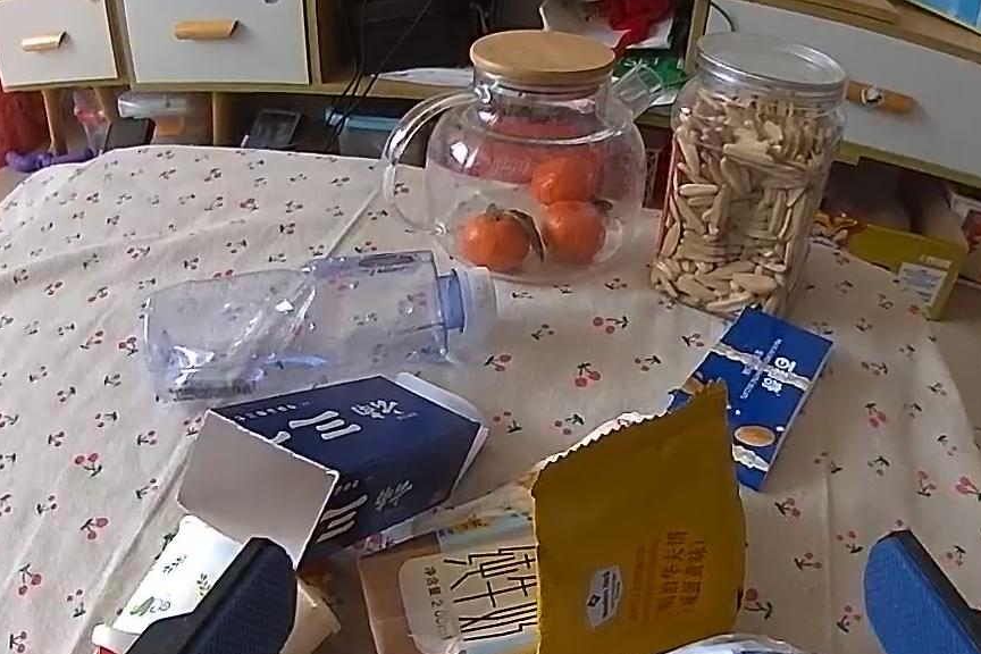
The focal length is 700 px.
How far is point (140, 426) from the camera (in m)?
0.305
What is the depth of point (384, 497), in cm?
23.8
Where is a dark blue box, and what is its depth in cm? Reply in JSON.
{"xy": [358, 452], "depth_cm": 22.2}
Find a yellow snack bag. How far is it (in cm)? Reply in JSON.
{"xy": [642, 566], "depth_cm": 20.5}
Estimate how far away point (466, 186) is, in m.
0.397
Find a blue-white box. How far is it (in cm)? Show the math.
Position in the image: (766, 384)
Opposite edges: (696, 367), (794, 417)
Span in pixels = sqrt((794 - 696)^2 + (417 - 367)^2) = 110 px
True span: about 5.6 cm
Distance = focal length * true span / span in pixels = 700 * 5.6 / 110 = 35.6 cm
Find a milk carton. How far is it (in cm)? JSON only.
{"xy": [449, 611], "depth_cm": 22.1}
